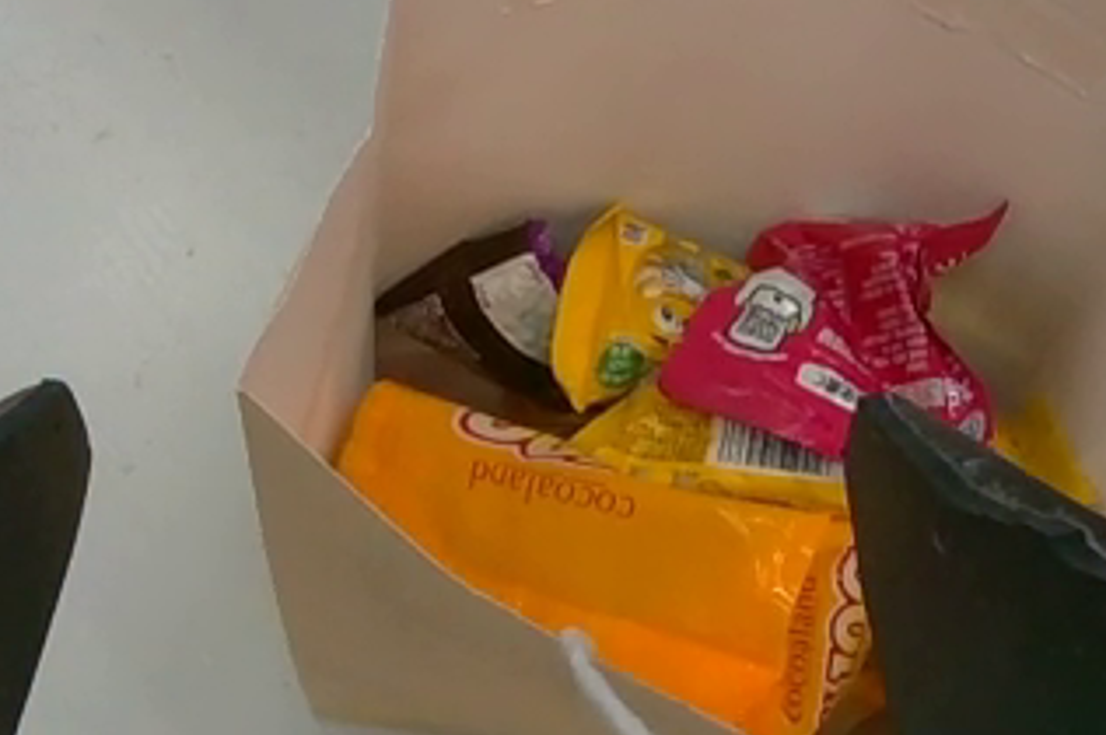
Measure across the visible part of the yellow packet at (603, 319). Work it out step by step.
Physical size ≈ 5.6 cm
Opposite edges: (555, 376), (676, 236)
Size in the image = √((676 - 555)² + (376 - 236)²) = 185 px
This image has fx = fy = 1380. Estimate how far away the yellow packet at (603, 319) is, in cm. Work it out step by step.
Depth = focal length · physical size / size in the image = 1380 · 5.6 / 185 = 41.8 cm
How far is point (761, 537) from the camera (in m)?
0.293
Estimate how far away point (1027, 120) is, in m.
0.341
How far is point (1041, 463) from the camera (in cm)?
35.0
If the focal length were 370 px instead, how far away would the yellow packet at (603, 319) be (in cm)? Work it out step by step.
Depth = focal length · physical size / size in the image = 370 · 5.6 / 185 = 11.2 cm
